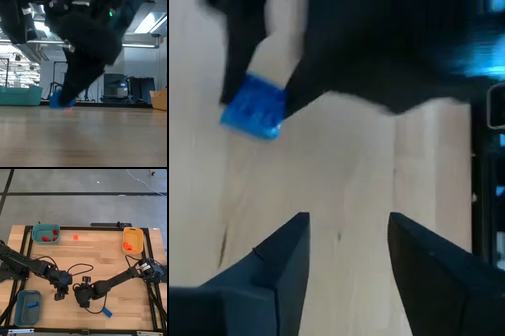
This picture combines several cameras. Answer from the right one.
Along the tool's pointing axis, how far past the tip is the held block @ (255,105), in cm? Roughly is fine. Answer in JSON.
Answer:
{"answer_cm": 9}
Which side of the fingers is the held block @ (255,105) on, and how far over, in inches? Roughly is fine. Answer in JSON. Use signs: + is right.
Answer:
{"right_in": -2}
